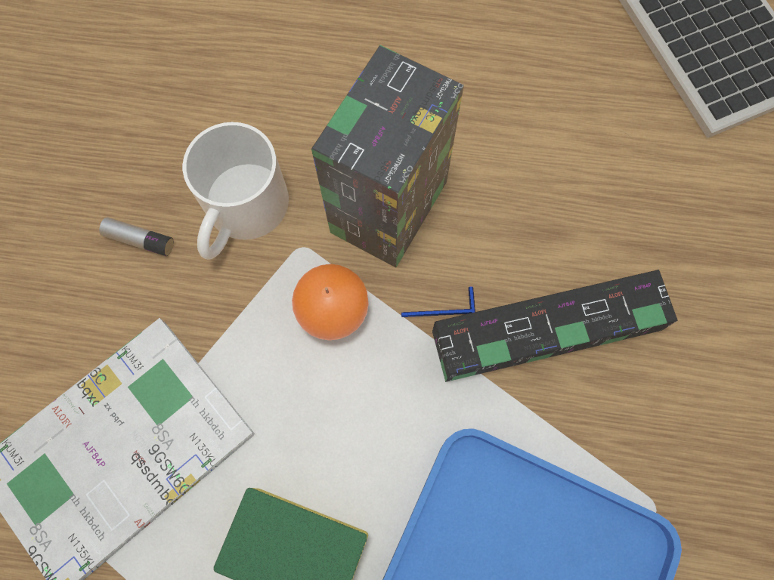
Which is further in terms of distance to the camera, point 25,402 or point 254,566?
point 25,402

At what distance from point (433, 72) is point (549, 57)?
0.246 metres

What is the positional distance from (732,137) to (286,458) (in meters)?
0.521

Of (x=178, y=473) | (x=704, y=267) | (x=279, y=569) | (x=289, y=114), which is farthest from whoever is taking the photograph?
(x=289, y=114)

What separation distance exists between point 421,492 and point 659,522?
0.632 ft

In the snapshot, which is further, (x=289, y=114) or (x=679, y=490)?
(x=289, y=114)

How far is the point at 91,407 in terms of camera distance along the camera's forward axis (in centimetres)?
59.2

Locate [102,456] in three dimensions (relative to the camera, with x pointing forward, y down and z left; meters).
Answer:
(0.580, 0.139, 0.237)

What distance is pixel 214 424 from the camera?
1.926 ft

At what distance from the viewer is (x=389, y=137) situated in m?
0.497

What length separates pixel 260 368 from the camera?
2.021 feet

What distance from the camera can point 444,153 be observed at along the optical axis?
22.80 inches

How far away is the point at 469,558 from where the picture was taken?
56.7 cm

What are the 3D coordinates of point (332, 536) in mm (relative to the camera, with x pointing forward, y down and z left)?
(537, 190, 42)

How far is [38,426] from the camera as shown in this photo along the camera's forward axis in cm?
58.7

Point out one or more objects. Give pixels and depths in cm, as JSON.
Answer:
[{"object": "battery", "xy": [136, 236], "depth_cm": 63.4}, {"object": "sponge", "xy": [287, 542], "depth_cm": 53.6}]

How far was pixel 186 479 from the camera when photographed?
1.884 feet

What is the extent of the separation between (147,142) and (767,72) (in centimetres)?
61.0
